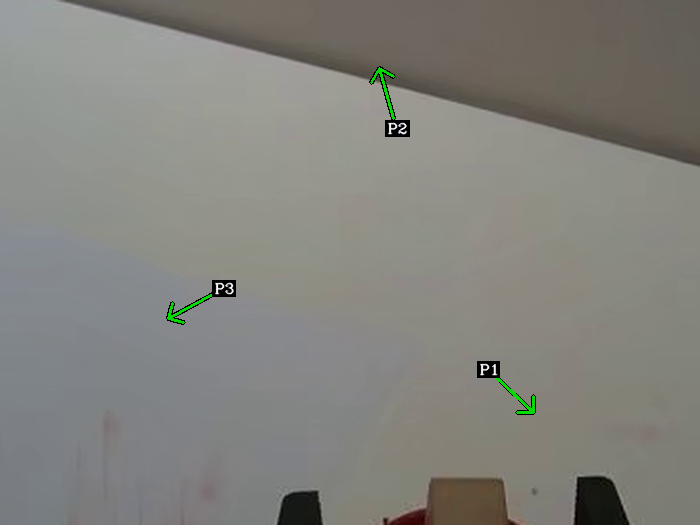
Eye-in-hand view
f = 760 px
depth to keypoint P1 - 25 cm
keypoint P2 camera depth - 43 cm
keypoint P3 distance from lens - 28 cm
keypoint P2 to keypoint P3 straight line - 21 cm
